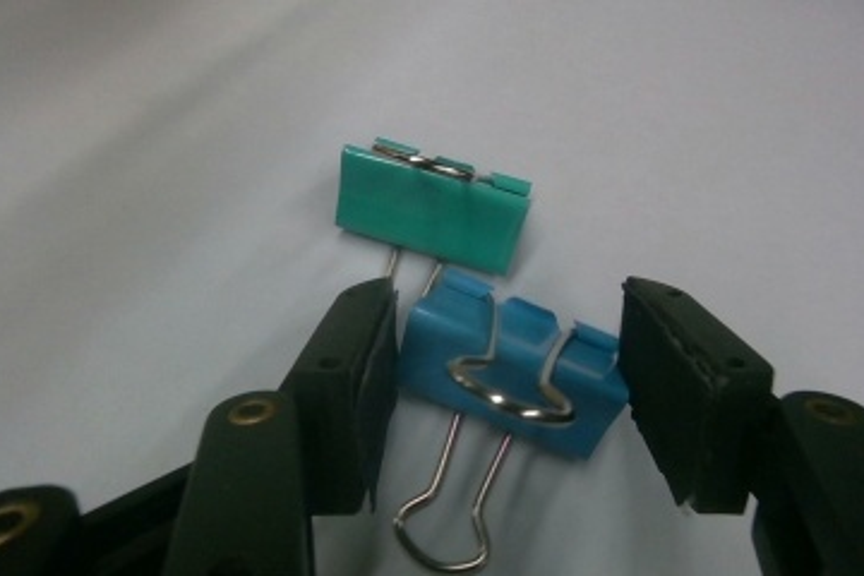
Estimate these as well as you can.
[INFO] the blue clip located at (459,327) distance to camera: 89mm
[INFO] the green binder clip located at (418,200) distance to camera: 116mm
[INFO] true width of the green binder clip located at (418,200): 21mm
